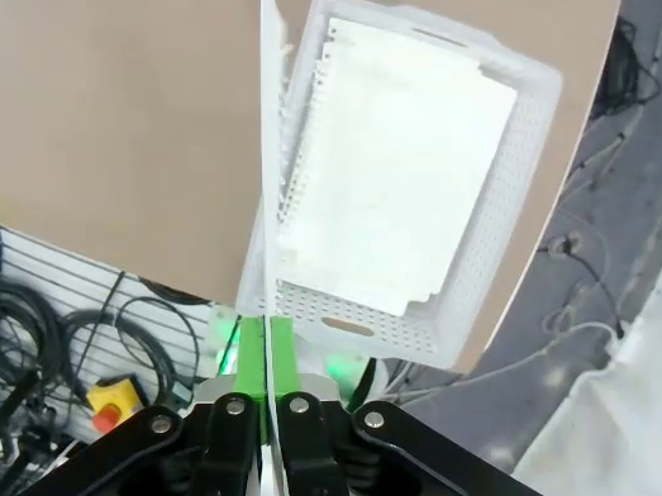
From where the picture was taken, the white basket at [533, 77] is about 355 mm away.
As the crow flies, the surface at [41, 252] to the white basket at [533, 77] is 710 mm.
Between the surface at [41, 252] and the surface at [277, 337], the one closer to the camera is the surface at [277, 337].
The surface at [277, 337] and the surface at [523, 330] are 1532 mm apart.
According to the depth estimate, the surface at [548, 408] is 1587 mm from the camera.
